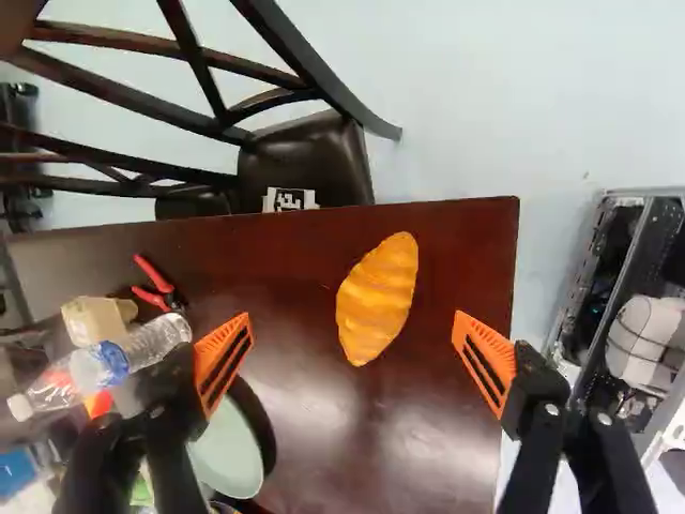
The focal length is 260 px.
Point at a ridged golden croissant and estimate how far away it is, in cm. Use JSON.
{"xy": [375, 297], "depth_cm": 21.4}
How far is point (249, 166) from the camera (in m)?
0.67
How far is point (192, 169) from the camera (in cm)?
64.4
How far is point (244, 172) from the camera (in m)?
0.68
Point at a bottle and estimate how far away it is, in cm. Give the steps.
Position in the image: (99, 366)
Edges: (88, 345), (109, 387)
Size in pixels = √((109 - 88)² + (387 - 345)²) = 47 px
Physical size ≈ 5.7 cm
Depth = focal length · physical size / size in pixels = 260 · 5.7 / 47 = 31.5 cm
